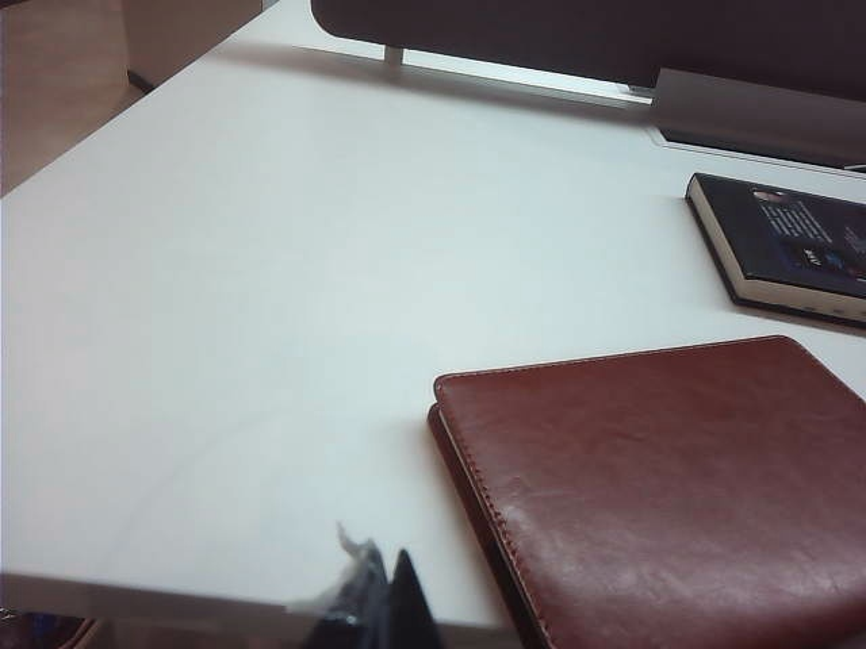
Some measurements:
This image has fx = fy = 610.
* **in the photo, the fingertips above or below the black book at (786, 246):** below
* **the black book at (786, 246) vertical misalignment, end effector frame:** 8.6 centimetres down
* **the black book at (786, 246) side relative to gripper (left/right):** right
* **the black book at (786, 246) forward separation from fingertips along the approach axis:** 35.4 centimetres
